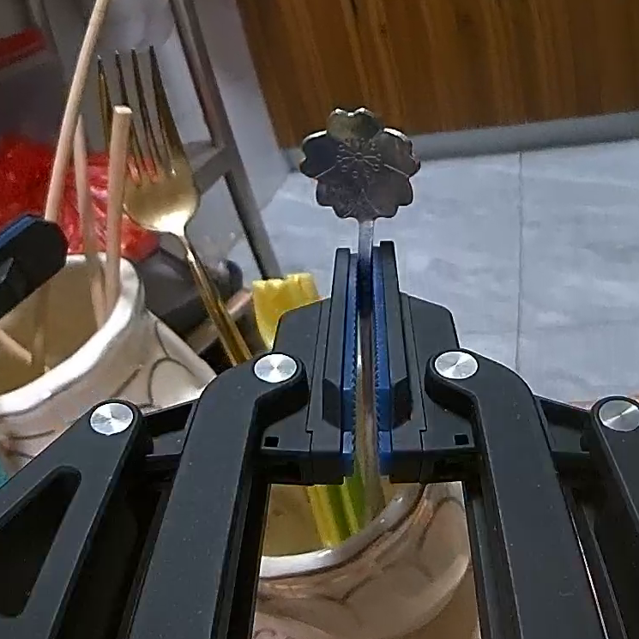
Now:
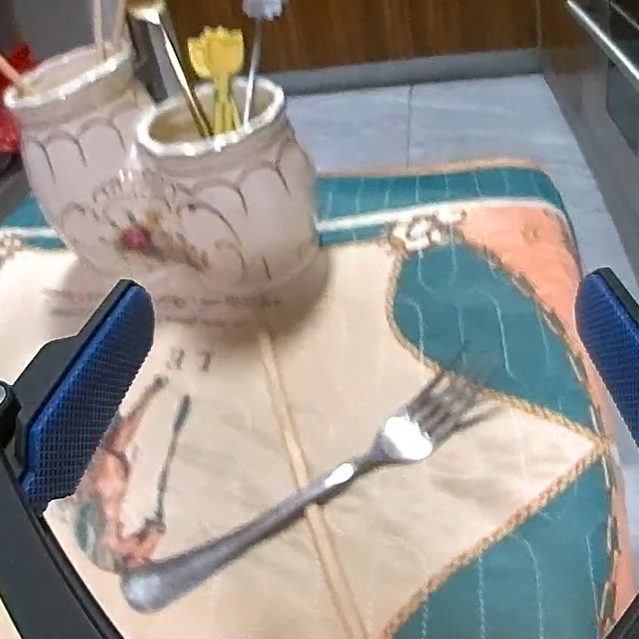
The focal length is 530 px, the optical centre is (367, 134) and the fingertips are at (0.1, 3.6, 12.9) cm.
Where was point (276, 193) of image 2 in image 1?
[413, 584]
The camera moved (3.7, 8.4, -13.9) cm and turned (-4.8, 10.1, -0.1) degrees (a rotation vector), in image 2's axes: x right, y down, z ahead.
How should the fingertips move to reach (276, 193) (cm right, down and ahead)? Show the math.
Match in image 1: (413, 584)
Lens distortion: too large to triangulate
Estimated depth: about 25.4 cm
Right of the camera = (x - centre x) * depth / focal length = (276 - 367) * 25.4 / 530 = -4.4 cm
Down from the camera = (y - centre y) * depth / focal length = (193 - 134) * 25.4 / 530 = 2.8 cm
From the fingertips = (right, down, depth) - fingertips = (-4.4, 2.8, 25.4) - (0.1, 3.6, 12.9) = (-4.5, -0.8, 12.5) cm
Would the fingertips close on that exact spot? no
